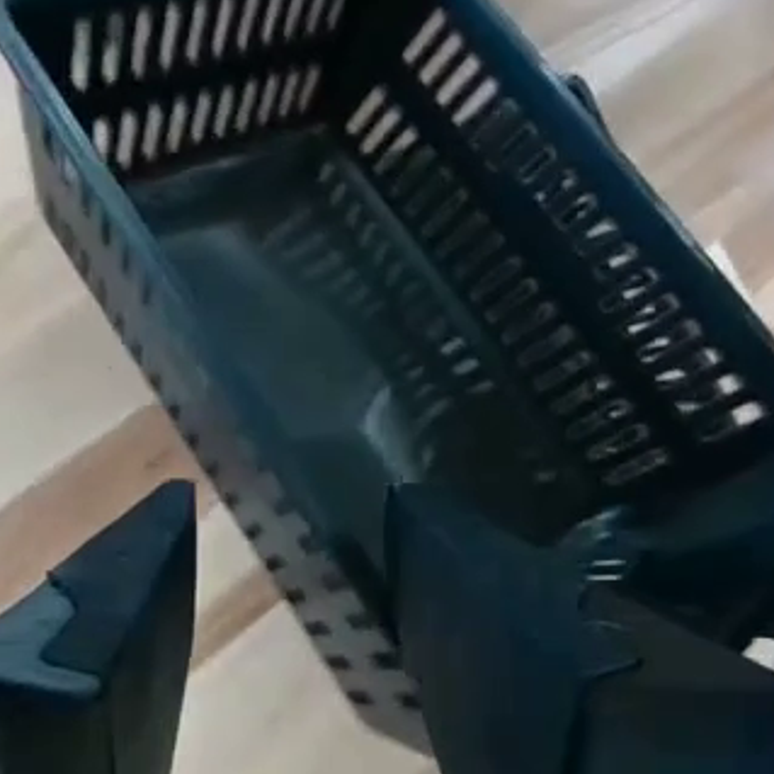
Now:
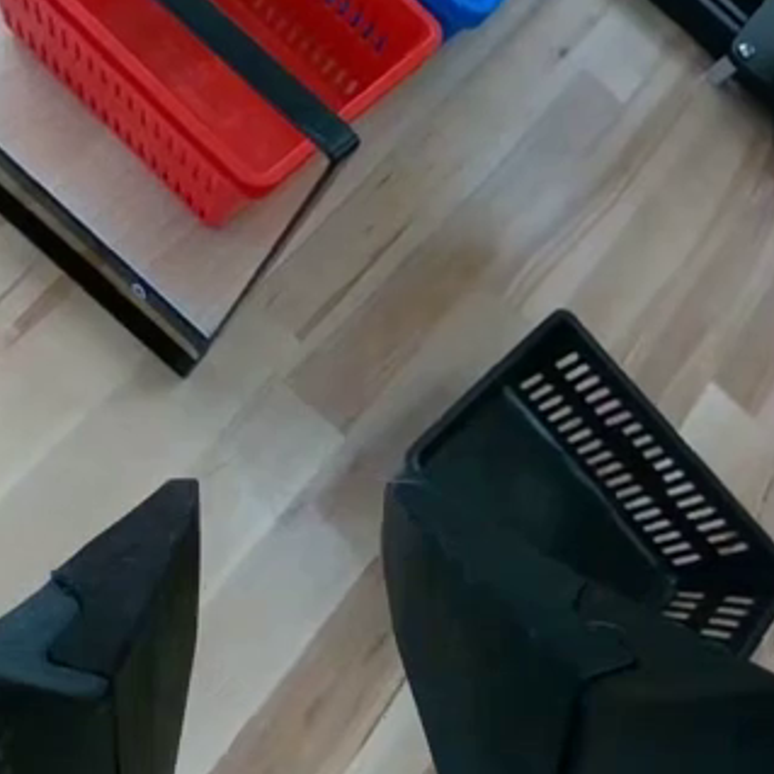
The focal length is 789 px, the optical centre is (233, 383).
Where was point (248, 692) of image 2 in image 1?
[91, 421]
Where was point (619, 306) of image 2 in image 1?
[649, 124]
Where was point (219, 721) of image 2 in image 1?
[49, 443]
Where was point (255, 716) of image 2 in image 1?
[93, 449]
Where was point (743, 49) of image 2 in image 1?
out of view
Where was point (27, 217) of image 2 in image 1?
out of view
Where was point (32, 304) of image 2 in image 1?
out of view
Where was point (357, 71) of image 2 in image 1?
out of view
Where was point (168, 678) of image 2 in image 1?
on the gripper
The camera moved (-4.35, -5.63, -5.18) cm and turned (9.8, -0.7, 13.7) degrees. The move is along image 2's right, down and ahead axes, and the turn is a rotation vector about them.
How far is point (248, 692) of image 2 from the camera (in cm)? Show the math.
Match in image 1: (91, 421)
Lens distortion: small
Corrected for the turn = (91, 421) rotated by (-9.8, 0.7, -13.7) degrees = (127, 590)
Shift in x = 127 - 248 = -121 px
Pixels from centre = 127 - 233 = -106 px
Depth = (focal length · move right - pixels from centre · move ahead) / shift = (789 · (-4.35) - (-106) · (-5.18)) / (-121) = (-3432.15 - 549.08) / (-121) = -3981.23 / (-121) = 32.9 cm
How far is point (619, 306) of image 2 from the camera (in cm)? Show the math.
Match in image 1: (649, 124)
Lens distortion: small
Corrected for the turn = (649, 124) rotated by (-9.8, 0.7, -13.7) degrees = (586, 178)
Shift in y = 178 - 306 = -128 px
Pixels from centre = 178 - 383 = -205 px
Depth = (focal length · move down - pixels from centre · move ahead) / shift = (789 · (-5.63) - (-205) · (-5.18)) / (-128) = (-4442.07 - 1061.9) / (-128) = -5503.97 / (-128) = 43.0 cm
